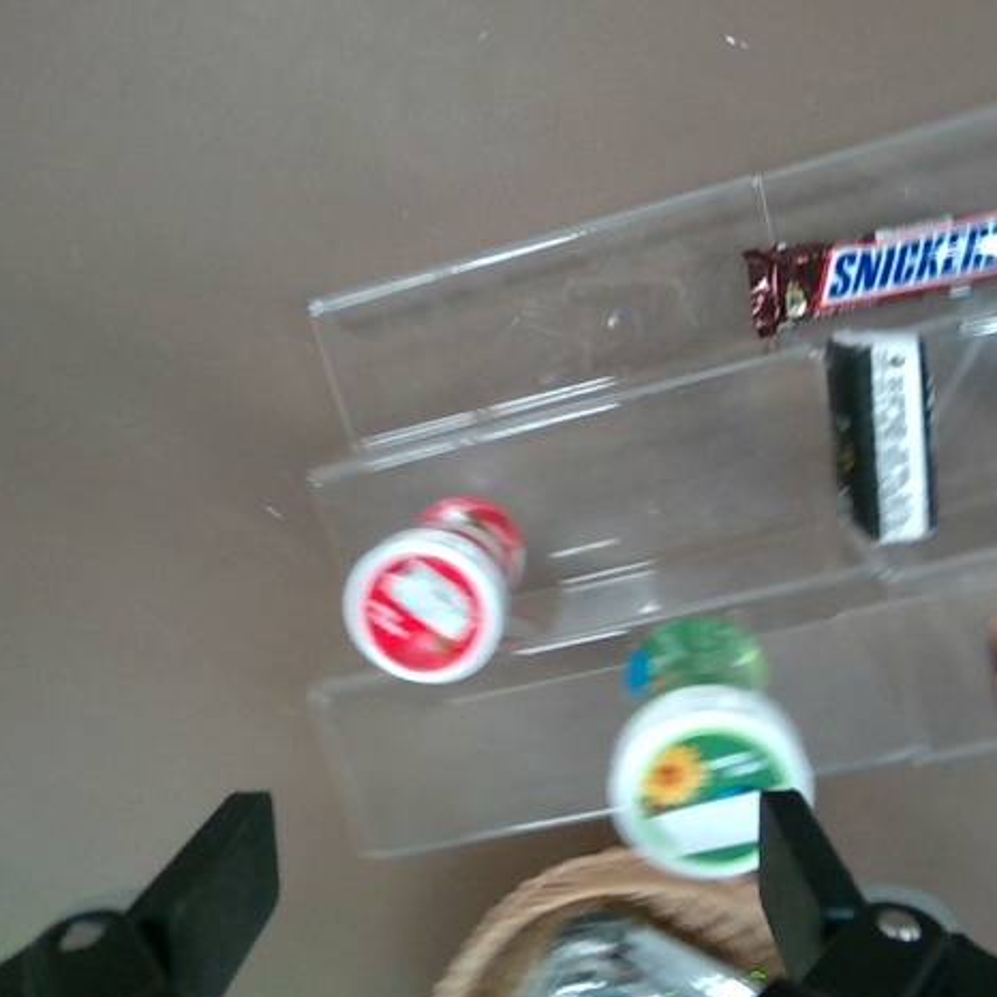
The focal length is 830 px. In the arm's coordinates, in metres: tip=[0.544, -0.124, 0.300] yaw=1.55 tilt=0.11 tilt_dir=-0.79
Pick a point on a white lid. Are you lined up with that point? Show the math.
White lid: at (707, 747)
Spot straight below the gripper: (600, 494)
Gap right in the picture ≈ 0.041 m
Gap up in the picture ≈ -0.030 m
Picture right, in the arm's axes = (cos(yaw), sin(yaw)) = (cos(1.55), sin(1.55)) = (0.021, 1.000)
Picture up, in the arm's axes = (-sin(yaw), cos(yaw)) = (-1.000, 0.021)
Move = gap right * picture right + gap up * picture up = 0.041 * (0.021, 1.000) + (-0.030) * (-1.000, 0.021) = (0.031, 0.040) m
Goal = tip + move = (0.544, -0.124) + (0.031, 0.040) = (0.575, -0.084) m
Length of the move = sqrt(0.031^2 + 0.040^2) = 0.051 m
Lined up (within 0.02 m)? 0.051 >= 0.02, so no
